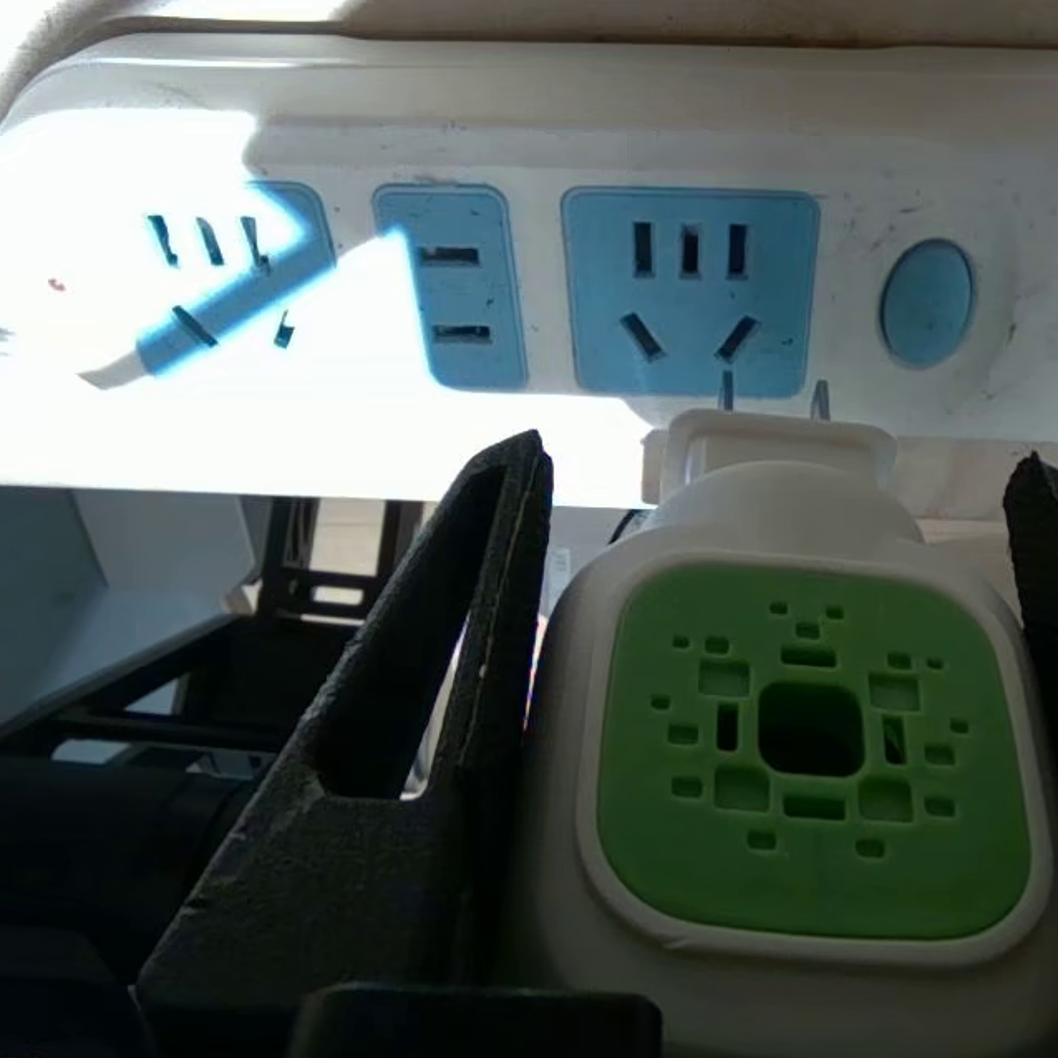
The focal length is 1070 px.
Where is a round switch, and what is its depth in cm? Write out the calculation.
Location: (927, 300)
Opposite edges: (879, 304), (974, 304)
Size in the image = 974 - 879 = 95 px
Actual size ≈ 1.3 cm
Depth = focal length * actual size / size in the image = 1070 * 1.3 / 95 = 14.6 cm
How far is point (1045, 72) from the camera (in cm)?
14.2
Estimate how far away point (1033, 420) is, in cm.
16.5
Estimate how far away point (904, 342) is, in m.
0.16
